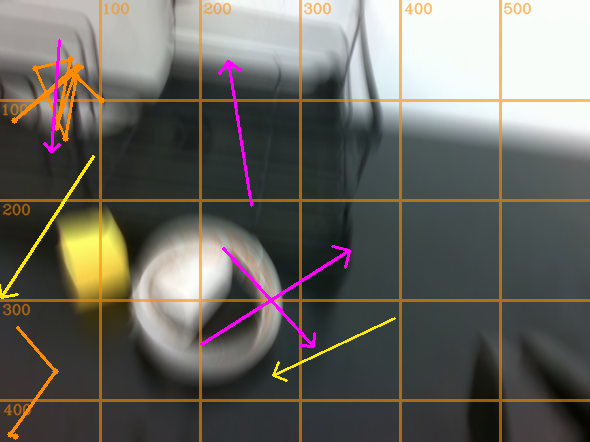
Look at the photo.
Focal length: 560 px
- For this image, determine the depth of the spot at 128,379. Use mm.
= 351
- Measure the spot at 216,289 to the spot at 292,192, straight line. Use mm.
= 144
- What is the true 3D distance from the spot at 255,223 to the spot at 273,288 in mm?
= 91
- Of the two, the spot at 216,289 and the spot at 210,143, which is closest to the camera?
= spot at 216,289
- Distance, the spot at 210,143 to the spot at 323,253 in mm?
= 176
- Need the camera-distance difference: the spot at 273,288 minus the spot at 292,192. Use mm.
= -117
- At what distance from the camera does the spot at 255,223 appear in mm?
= 464
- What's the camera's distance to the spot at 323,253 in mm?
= 451
